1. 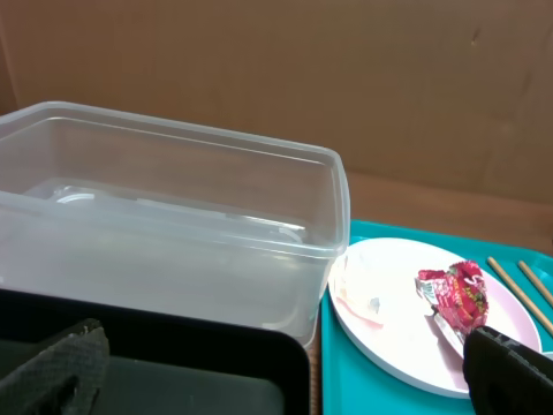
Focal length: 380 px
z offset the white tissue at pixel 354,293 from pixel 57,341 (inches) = 10.4
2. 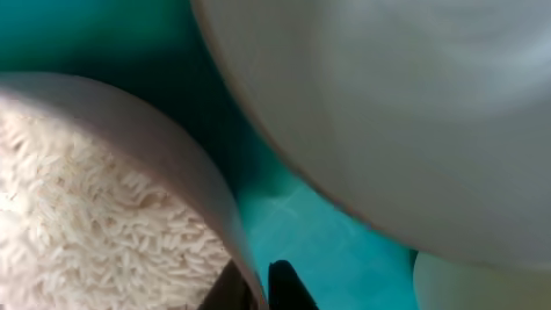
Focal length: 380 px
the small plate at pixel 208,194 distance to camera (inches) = 4.1
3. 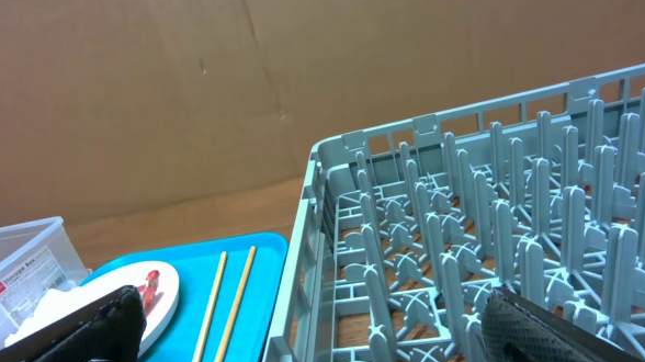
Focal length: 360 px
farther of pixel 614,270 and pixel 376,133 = pixel 376,133
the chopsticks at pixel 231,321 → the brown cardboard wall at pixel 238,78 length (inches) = 14.8
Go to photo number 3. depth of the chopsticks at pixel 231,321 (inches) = 14.0
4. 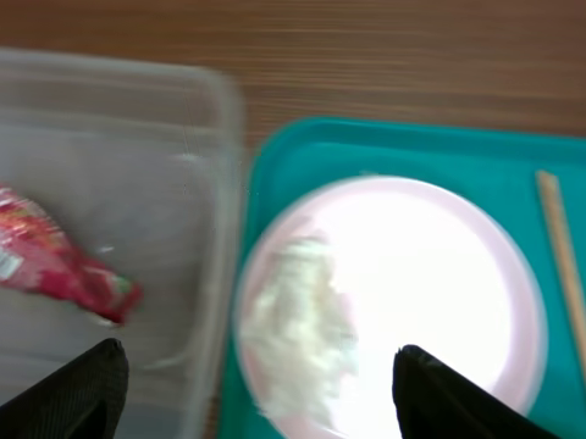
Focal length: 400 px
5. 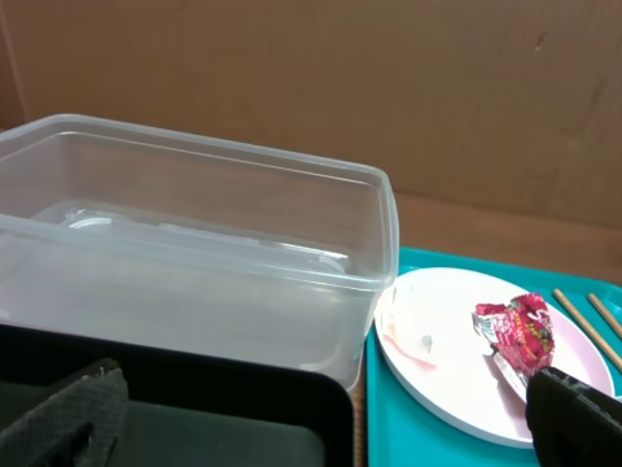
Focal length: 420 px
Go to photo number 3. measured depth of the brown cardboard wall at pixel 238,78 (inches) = 22.4
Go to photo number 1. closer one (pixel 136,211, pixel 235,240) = pixel 235,240
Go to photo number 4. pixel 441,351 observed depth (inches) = 10.5
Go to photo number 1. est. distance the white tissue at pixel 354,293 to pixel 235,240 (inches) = 6.1
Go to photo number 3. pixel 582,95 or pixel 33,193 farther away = pixel 33,193
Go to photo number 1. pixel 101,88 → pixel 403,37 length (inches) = 18.3
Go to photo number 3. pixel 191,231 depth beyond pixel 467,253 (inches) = 9.5
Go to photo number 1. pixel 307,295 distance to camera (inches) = 10.7
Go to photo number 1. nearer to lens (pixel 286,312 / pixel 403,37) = pixel 286,312
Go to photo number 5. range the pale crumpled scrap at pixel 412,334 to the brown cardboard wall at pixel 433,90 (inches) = 13.5
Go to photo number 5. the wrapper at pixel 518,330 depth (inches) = 12.9
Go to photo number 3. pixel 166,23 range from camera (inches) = 21.2
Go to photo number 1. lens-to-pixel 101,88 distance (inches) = 23.7
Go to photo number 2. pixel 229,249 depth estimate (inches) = 4.1
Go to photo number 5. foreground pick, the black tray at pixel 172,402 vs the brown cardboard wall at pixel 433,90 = black tray
